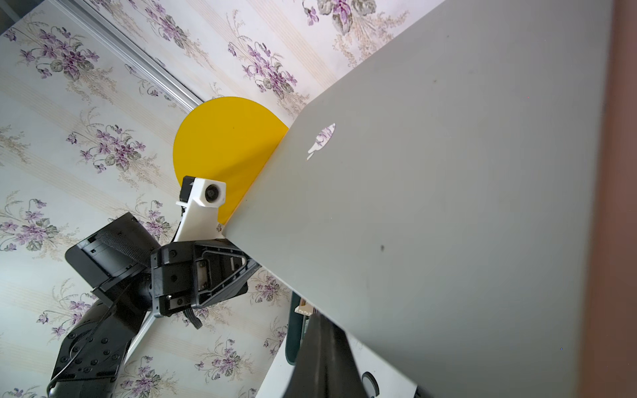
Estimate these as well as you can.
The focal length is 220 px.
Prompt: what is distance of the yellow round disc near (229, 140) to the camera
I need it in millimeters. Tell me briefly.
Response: 373 mm.

